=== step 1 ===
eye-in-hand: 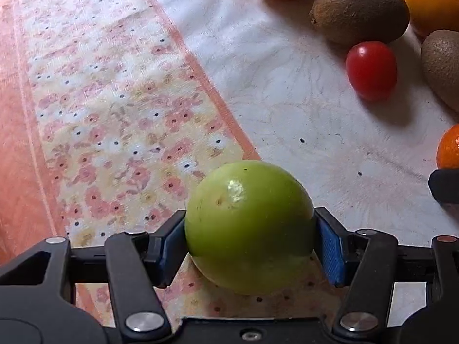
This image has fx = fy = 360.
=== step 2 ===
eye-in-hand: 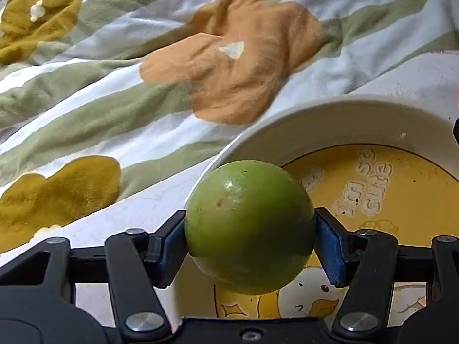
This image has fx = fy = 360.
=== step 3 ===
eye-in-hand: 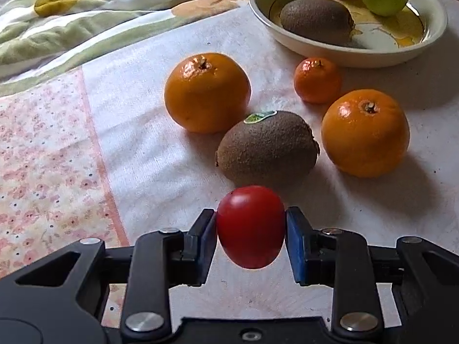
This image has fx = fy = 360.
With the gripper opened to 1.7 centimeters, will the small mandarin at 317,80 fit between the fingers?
No.
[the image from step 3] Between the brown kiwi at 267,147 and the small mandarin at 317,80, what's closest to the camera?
The brown kiwi.
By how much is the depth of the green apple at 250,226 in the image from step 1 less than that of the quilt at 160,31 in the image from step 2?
47.6 centimeters.
